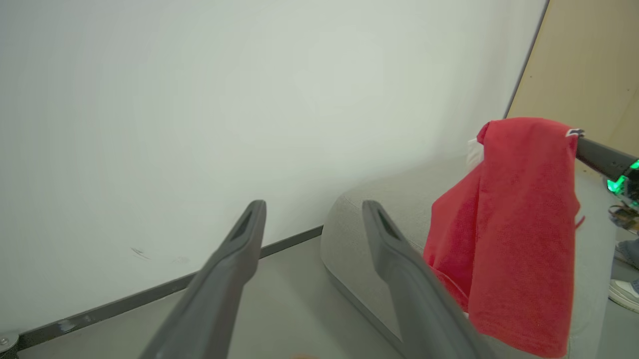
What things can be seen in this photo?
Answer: There is a pale wall, a grey floor, a rounded grey cushioned seat, a red cloth item held up by a dark arm, two dark gripper fingers, and part of a shoe.
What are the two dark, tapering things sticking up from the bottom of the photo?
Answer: They are the fingers of the gripper that the camera is mounted on.
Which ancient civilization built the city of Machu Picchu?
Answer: The Inca built Machu Picchu.
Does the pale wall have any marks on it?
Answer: Yes, there is a small dark scuff low down on the left part of the wall.
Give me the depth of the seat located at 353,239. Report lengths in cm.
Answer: 62.1 cm
